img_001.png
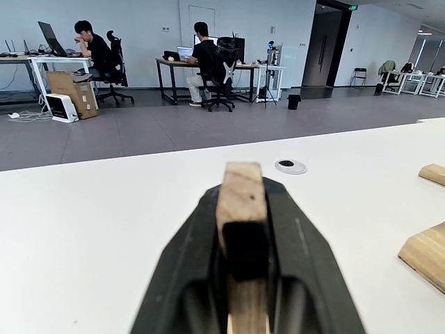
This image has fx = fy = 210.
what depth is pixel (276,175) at 16.1 inches
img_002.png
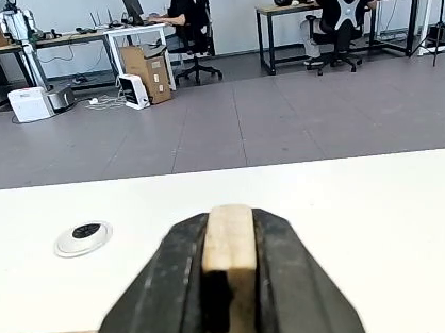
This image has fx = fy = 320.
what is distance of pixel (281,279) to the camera 2.4 inches
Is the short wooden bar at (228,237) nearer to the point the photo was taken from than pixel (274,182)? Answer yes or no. Yes
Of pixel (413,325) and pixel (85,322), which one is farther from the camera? Pixel (85,322)
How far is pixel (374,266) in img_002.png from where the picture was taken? 10.4 inches
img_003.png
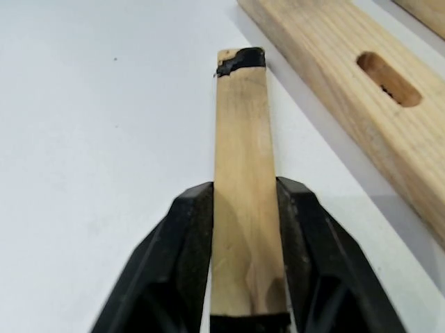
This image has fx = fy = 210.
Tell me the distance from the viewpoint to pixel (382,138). 3.5 inches
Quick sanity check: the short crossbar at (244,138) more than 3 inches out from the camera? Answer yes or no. Yes
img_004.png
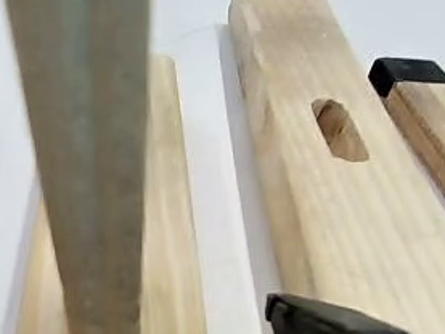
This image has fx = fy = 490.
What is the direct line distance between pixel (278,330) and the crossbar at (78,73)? 2.5 inches
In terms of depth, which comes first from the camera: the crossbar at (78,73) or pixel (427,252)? The crossbar at (78,73)
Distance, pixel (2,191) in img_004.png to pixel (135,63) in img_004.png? 4.8 inches
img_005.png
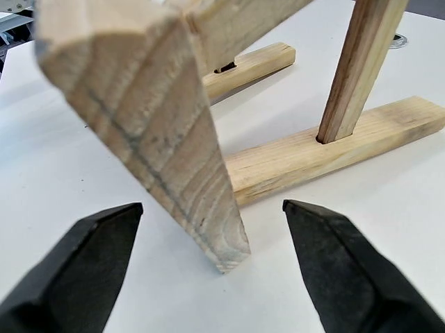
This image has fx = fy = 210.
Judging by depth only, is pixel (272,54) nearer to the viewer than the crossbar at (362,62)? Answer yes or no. No
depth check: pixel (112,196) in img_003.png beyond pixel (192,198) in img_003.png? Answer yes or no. Yes
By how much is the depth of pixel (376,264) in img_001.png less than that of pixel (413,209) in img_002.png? 3.2 inches
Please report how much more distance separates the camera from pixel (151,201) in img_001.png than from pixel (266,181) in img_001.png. 9.3 inches
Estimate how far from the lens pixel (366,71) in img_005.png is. 5.4 inches
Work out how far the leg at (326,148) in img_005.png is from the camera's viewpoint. 6.7 inches
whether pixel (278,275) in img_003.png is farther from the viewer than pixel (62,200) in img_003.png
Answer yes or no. No
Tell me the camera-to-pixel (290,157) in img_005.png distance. 6.7 inches
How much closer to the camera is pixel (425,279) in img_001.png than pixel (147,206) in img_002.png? 7.0 inches
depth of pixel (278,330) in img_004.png 3.6 inches
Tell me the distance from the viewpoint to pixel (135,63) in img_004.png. 2.1 inches
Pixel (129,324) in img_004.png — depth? 2.8 inches
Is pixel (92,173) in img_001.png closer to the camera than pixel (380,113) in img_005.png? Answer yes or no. No
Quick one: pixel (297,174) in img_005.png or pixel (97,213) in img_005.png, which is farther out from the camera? Pixel (297,174) in img_005.png
